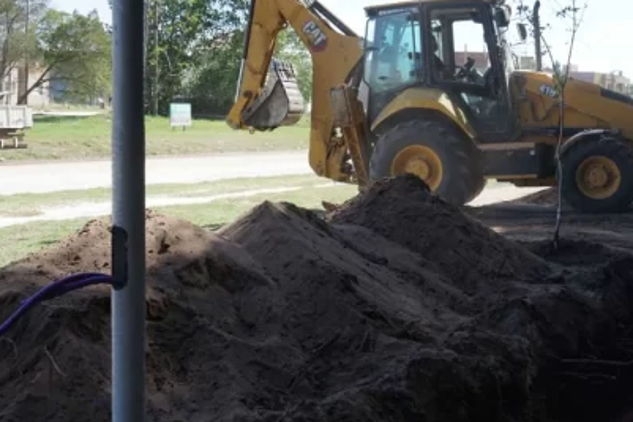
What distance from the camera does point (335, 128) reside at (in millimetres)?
15442

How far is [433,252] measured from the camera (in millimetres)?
9306

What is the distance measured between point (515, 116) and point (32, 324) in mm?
11400

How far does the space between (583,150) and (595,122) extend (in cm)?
80

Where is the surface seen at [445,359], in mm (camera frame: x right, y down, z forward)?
(857, 977, 6170)

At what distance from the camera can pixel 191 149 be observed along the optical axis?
36.5 metres

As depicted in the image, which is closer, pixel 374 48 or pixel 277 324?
pixel 277 324

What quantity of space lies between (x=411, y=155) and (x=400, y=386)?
9355 millimetres

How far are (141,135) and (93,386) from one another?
8.44 ft

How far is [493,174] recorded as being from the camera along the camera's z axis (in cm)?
1519

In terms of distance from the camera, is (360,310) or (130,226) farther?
(360,310)

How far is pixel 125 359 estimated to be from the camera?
2.81m

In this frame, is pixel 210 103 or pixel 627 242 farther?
pixel 210 103

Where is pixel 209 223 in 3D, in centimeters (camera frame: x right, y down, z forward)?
(-158, 18, 1379)

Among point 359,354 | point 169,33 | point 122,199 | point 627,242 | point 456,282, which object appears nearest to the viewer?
point 122,199

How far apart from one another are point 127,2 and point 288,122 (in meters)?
13.1

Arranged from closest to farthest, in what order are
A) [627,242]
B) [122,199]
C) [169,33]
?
[122,199]
[627,242]
[169,33]

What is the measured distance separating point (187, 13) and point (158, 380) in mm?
49844

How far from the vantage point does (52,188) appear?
19807mm

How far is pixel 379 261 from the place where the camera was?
841 centimetres

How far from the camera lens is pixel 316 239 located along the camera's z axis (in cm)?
774

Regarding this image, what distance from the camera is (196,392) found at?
5360mm

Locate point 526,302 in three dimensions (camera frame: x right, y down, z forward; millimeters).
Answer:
(1819, 791, 8030)
